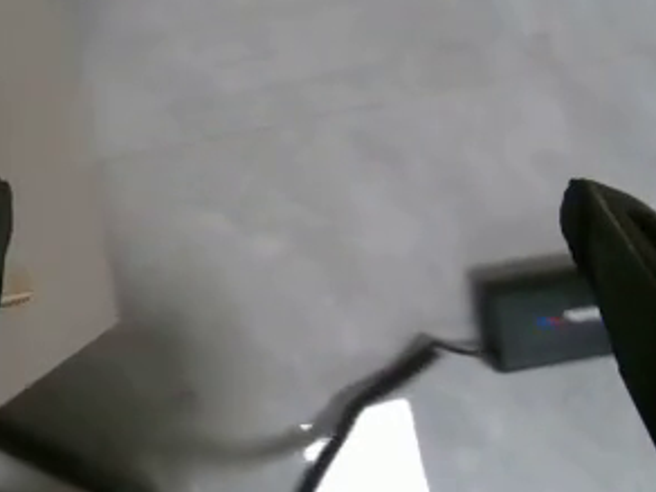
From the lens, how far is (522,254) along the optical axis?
841 mm

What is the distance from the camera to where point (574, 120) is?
2.814 feet

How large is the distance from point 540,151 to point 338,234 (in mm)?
248

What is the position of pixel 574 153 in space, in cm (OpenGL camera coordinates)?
(27.1, 10.4, -85.7)

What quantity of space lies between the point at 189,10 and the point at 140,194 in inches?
8.25

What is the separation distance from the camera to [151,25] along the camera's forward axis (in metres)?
0.77

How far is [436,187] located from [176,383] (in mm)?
350

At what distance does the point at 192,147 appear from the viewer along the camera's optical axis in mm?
773

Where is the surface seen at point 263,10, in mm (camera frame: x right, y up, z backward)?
(-71, 259, -796)

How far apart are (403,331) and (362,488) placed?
0.17m

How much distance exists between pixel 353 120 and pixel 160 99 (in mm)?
211

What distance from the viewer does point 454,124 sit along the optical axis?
83.1 cm

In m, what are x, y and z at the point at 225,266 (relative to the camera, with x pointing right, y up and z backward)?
(-0.109, -0.021, -0.772)

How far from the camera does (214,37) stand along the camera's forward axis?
78.5 cm

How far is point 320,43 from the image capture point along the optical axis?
807 mm

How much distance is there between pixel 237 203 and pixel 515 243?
31.0 centimetres

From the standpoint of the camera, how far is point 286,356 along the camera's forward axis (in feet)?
2.56

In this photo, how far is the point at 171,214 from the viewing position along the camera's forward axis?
2.507 ft
